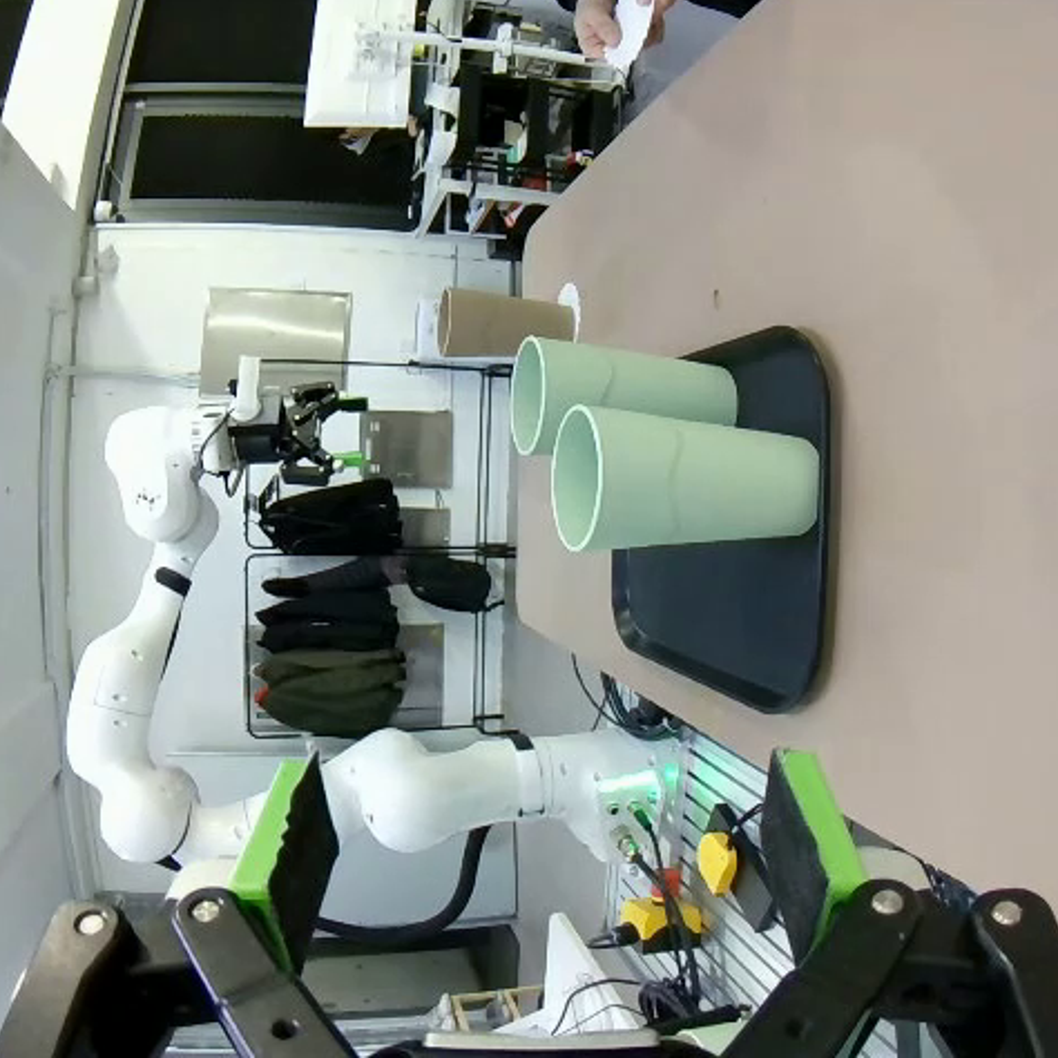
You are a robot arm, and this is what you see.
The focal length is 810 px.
Query: Out of the black tray and the mint cup seen at 639,478, which is closer in? Answer in a sentence.
Result: Between the black tray and the mint cup seen at 639,478, the one closer to the camera is the mint cup.
Query: Let's figure out how wide the mint cup seen at 639,478 is. Answer in meters. Answer in a sentence.
Result: To grasp the mint cup seen at 639,478, the gripper must open about 0.071 m.
Query: What is the Euclidean distance between the mint cup seen at 639,478 and the black tray seen at 728,612 in meters? Answer in a sentence.
Result: The straight-line distance between the mint cup seen at 639,478 and the black tray seen at 728,612 is 0.212 m.
Query: I need the length of the mint cup seen at 639,478. Answer in meters. Answer in a sentence.
Result: From one end to the other, the mint cup seen at 639,478 is roughly 0.170 m.
